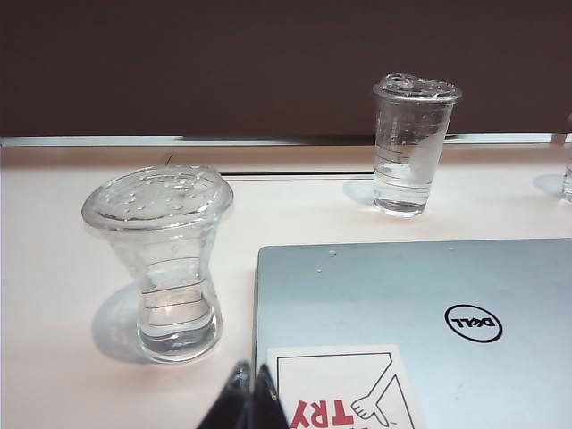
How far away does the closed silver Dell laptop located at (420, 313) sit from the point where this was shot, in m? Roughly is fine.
Looks like 0.31 m.
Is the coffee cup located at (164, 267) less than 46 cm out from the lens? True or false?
True
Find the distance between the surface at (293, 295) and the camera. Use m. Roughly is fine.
Approximately 0.33 m.
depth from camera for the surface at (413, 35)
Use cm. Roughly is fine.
Roughly 63 cm from the viewpoint.
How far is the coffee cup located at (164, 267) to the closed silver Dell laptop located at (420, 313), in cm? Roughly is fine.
Around 19 cm.
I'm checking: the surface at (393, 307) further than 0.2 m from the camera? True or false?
True
